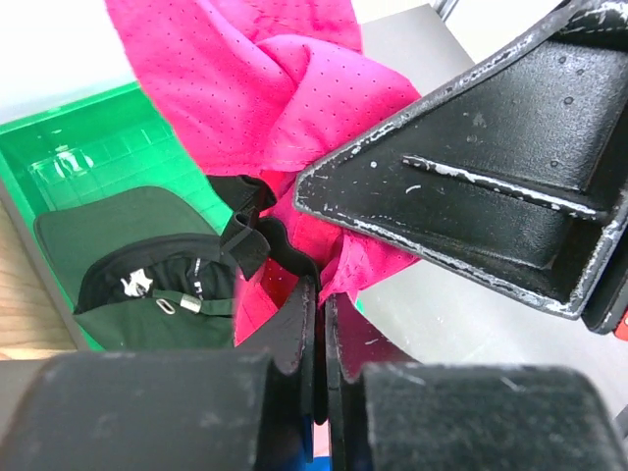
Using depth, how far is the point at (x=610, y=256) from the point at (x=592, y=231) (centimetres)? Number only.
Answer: 0.6
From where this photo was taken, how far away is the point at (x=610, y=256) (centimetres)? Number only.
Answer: 8.0
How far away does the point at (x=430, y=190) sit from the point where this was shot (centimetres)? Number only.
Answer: 10.1
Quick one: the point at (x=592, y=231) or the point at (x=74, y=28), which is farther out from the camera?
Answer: point at (x=74, y=28)
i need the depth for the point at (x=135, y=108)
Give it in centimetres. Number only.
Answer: 46.4
